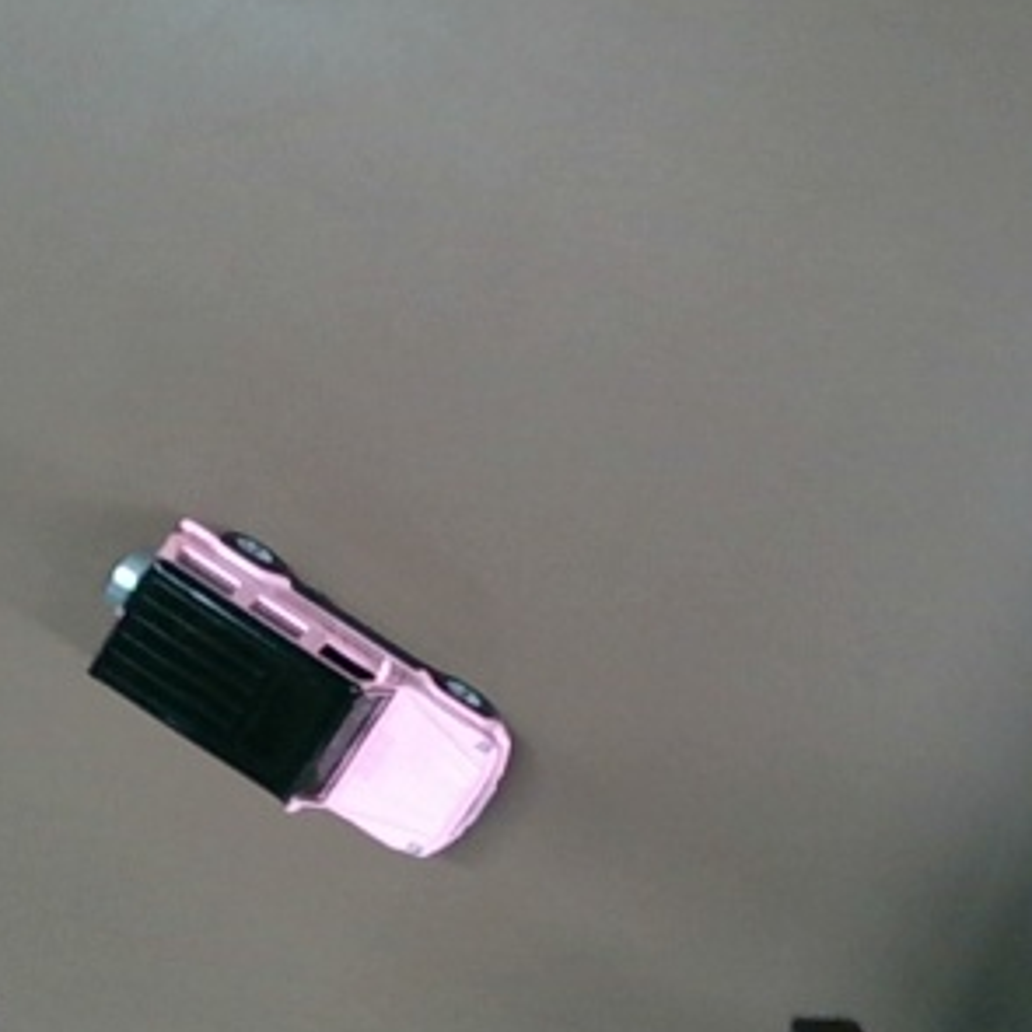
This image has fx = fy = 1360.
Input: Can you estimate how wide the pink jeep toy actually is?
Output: Around 5.8cm.
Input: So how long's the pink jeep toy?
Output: Around 13.4cm.
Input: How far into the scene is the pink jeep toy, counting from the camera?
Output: Around 39.1cm.
